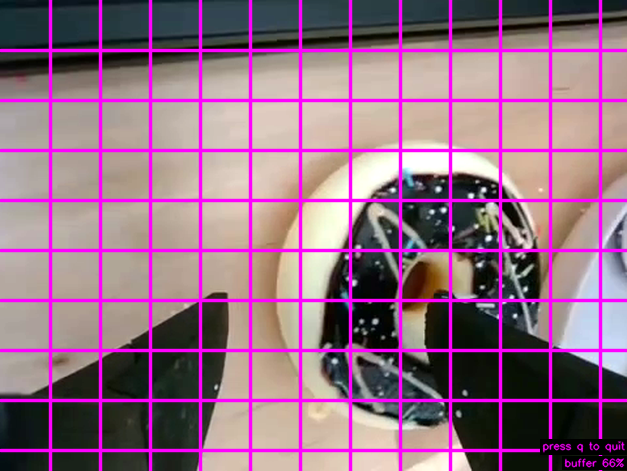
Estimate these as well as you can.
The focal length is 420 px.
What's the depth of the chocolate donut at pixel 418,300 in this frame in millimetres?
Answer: 128 mm
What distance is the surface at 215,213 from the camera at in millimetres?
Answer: 112 mm
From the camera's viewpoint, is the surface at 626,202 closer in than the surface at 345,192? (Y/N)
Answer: N
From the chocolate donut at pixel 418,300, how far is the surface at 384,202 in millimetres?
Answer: 41 mm
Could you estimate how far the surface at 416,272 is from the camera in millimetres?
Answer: 125 mm
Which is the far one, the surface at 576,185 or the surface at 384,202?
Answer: The surface at 576,185
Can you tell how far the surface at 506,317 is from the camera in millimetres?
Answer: 123 mm
